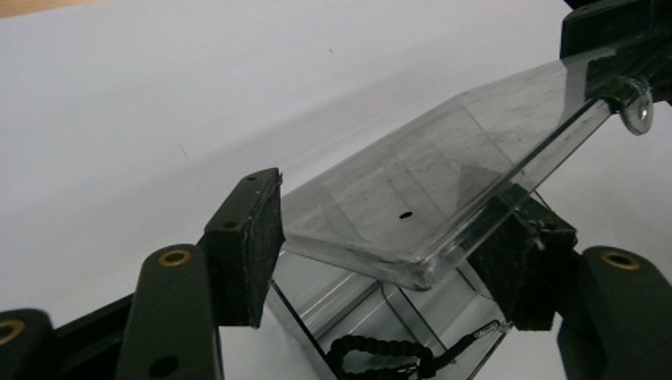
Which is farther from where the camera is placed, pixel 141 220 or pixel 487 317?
pixel 487 317

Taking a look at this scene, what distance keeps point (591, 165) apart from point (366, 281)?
0.273 m

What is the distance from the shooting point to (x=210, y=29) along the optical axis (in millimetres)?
269

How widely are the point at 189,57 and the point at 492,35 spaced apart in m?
0.314

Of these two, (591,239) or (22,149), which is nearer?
(22,149)

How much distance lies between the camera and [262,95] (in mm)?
257

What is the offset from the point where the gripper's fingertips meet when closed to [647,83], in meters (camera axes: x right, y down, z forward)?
(0.105, -0.042, 0.015)

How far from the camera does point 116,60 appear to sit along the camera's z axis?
23.5cm

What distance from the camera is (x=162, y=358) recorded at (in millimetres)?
50

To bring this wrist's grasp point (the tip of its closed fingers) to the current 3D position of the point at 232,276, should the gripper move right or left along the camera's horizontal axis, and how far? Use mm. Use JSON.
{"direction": "left", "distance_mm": 34}

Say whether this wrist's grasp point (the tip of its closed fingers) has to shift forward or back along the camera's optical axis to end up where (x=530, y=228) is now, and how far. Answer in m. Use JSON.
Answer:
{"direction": "back", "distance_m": 0.037}

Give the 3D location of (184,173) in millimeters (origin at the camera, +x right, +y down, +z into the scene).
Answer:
(-96, -11, 217)

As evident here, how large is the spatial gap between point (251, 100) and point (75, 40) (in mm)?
123

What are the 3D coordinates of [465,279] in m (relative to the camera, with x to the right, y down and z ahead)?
(0.091, 0.063, 0.241)

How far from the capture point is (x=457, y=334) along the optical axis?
224 mm

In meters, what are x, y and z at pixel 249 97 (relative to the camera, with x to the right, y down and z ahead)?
(-0.064, -0.069, 0.253)

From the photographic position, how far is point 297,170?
240 mm

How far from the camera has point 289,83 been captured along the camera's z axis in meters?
0.269

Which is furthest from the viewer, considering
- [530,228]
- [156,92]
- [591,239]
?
[591,239]

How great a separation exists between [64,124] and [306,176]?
0.500 feet

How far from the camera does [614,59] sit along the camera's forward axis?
160 millimetres

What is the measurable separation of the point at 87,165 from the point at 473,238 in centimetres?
22.0

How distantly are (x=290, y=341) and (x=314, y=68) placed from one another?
0.674 feet

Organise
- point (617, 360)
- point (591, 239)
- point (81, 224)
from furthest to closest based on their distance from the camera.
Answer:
point (591, 239), point (81, 224), point (617, 360)

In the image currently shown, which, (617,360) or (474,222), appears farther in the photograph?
(474,222)

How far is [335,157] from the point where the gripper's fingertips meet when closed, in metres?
0.144

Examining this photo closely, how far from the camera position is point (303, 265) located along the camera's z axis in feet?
0.697
